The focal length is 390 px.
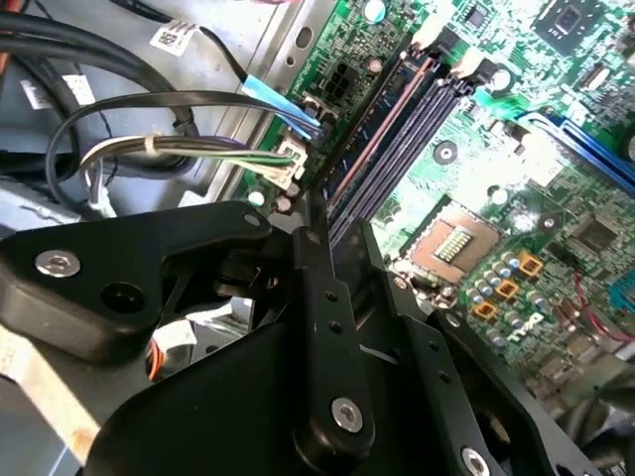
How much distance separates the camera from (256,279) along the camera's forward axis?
11.1 centimetres

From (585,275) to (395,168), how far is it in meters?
0.143

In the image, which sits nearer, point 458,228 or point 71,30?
point 71,30

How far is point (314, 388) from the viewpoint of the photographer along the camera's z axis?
0.209 ft

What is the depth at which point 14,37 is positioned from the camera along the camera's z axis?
0.394 feet

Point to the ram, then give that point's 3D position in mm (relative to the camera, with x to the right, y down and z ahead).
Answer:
(383, 128), at (26, -42, 149)

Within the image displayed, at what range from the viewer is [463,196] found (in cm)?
20.6

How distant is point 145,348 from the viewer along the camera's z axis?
2.70 inches

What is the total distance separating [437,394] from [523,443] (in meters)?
0.025

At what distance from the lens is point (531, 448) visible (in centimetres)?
7.8

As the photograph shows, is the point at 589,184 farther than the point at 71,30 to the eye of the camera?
Yes

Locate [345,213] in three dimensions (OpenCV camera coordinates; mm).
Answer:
(15, -12, 202)

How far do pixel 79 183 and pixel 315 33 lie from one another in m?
0.127

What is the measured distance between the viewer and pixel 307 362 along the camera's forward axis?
0.070m

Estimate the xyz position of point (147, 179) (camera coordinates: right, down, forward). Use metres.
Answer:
(-0.090, -0.031, 0.208)

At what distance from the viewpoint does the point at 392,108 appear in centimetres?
14.7

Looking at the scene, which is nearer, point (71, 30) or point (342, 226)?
point (71, 30)

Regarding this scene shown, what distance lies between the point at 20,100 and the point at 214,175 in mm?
91
